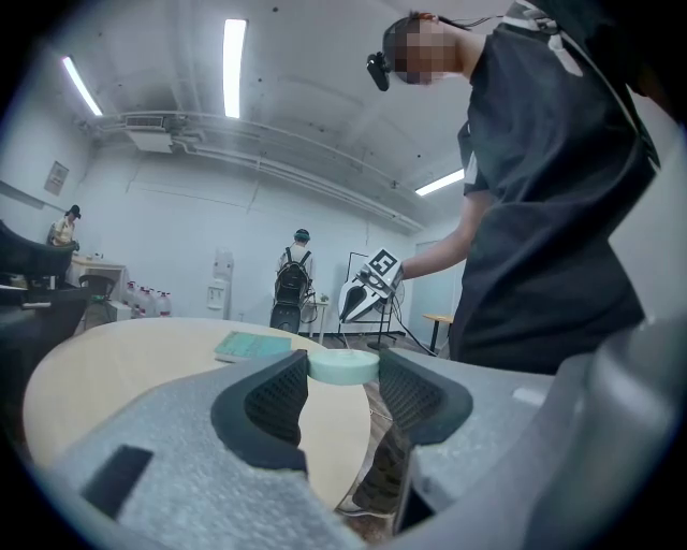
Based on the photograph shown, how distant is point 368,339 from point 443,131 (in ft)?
13.758

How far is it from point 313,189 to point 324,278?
5.545ft

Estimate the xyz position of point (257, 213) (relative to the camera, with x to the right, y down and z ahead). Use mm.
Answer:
(-1498, -1001, 2551)

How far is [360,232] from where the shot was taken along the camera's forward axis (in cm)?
356.4

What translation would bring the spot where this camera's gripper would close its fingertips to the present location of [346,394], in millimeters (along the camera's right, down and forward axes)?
(0, 296, 284)

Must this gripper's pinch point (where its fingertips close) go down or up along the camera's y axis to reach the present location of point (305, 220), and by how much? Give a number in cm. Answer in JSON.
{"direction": "up", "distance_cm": 100.3}

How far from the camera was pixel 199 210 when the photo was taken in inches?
81.41

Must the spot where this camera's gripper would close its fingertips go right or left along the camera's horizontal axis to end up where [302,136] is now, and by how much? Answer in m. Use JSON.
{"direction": "left", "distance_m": 0.580}

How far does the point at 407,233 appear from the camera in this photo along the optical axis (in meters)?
4.347

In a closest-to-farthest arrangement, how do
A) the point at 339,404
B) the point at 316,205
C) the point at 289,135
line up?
the point at 339,404 → the point at 289,135 → the point at 316,205

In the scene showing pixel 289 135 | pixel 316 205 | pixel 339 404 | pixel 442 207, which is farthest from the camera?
pixel 442 207

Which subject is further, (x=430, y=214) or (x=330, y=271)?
(x=430, y=214)

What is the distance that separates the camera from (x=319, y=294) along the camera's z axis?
3036 mm

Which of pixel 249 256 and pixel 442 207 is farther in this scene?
pixel 442 207

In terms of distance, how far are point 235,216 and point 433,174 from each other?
4.073 m

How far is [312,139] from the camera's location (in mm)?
2569

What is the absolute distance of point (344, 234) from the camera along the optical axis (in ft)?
11.022

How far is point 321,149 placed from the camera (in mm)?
2604

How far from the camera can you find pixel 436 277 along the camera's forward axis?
3.561 meters

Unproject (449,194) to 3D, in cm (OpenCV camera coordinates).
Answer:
(261.7, -188.1, 340.9)

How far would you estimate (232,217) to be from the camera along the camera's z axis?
234.5cm

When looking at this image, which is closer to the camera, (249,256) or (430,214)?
(249,256)

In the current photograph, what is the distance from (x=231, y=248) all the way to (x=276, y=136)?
2.084m

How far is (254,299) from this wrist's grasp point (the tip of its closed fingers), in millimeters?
2814

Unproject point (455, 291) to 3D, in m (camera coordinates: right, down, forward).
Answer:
(2.425, 0.451, 3.106)

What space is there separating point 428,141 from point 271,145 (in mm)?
2873

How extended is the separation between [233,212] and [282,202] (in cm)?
88.8
